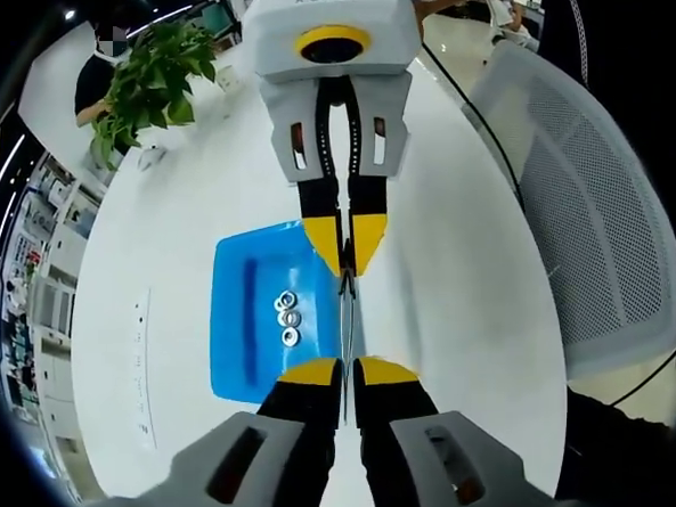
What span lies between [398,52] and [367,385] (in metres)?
0.134

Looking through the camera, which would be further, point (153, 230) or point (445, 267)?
point (153, 230)

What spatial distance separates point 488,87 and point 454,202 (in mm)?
222

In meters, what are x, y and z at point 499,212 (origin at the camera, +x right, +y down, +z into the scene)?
(0.192, -0.048, 0.237)

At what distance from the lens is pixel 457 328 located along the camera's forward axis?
0.204 m

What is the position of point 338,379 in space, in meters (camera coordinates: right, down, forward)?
(0.000, 0.051, 0.088)

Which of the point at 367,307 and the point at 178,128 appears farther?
the point at 178,128

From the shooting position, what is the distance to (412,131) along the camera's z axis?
0.317m

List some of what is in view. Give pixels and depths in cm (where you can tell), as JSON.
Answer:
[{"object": "container", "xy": [241, 305], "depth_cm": 25.6}, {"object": "tweezers", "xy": [348, 310], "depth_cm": 23.8}, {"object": "mesh chair", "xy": [592, 225]}]

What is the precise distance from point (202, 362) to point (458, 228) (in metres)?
0.351

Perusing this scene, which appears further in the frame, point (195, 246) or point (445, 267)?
point (195, 246)

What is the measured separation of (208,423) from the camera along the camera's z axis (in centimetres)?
21.5

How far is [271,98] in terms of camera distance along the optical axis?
0.362 feet

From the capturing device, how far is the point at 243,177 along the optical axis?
359 millimetres

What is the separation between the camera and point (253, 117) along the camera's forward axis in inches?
17.22

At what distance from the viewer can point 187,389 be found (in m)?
0.238

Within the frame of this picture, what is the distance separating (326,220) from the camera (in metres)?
0.142

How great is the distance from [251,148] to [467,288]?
1.324 ft
